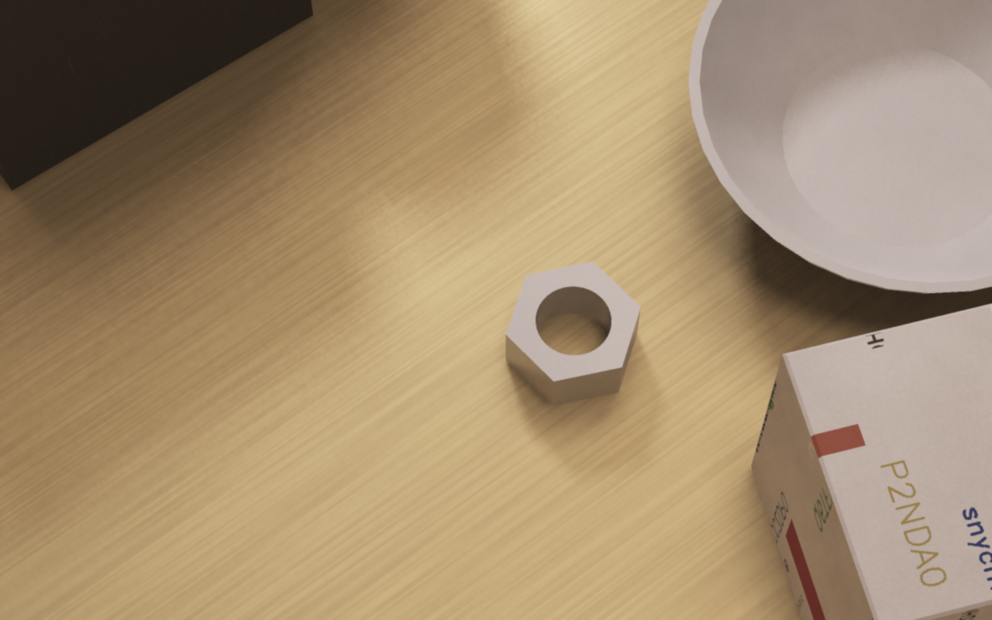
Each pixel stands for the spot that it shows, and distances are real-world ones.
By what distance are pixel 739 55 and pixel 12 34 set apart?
200 millimetres

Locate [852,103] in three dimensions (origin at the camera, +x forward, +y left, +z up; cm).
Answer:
(63.7, -10.2, 5.9)

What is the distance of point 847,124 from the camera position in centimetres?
63.4

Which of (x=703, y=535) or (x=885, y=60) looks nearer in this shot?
(x=703, y=535)

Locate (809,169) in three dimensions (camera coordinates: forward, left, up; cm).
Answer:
(62.8, -8.8, 4.0)

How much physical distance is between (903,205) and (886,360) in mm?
108

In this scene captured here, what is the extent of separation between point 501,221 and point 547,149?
1.04 inches

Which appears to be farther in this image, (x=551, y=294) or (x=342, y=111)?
(x=342, y=111)

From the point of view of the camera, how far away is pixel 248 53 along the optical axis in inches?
25.56

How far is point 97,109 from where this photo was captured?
0.623 m

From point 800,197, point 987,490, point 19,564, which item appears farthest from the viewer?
point 800,197

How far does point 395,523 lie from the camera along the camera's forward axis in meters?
0.587

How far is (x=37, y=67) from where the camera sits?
1.935 feet

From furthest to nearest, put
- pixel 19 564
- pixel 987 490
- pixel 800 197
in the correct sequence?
pixel 800 197 > pixel 19 564 > pixel 987 490

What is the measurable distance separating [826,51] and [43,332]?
9.30 inches

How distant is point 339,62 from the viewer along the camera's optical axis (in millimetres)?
648

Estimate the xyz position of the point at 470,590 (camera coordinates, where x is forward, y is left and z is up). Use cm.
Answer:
(57.9, 0.7, -7.3)

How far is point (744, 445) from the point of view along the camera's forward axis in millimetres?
596

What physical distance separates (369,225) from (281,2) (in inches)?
2.78

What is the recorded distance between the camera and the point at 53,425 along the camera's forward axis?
59.9cm

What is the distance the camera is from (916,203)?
62.3 cm

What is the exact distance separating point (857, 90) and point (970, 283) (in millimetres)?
85

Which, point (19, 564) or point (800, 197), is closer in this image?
point (19, 564)
